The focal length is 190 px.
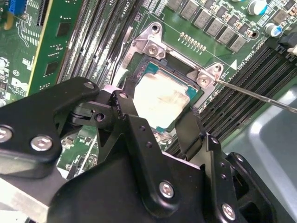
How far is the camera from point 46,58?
4.60 inches

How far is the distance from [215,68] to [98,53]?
0.090 meters

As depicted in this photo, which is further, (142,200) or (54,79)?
(54,79)

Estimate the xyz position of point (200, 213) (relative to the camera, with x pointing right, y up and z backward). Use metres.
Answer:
(0.020, -0.039, -0.070)

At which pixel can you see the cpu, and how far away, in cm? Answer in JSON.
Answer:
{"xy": [161, 95], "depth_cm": 14.8}

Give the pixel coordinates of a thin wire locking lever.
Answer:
(255,95)

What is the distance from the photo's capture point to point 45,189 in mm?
56

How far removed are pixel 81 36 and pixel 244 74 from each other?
4.86 inches

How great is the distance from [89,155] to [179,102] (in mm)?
120

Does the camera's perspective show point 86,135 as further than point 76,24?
Yes

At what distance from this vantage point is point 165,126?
0.163m

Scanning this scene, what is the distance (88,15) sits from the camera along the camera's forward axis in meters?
0.123

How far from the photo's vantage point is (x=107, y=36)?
13.1 cm

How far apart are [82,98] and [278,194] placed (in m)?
0.142

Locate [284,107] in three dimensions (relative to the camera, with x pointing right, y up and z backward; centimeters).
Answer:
(11.3, 0.3, -15.0)

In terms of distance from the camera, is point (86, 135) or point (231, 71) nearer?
point (231, 71)

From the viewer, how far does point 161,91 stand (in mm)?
146

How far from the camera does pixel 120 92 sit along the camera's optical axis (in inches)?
4.47

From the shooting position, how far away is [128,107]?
103 millimetres
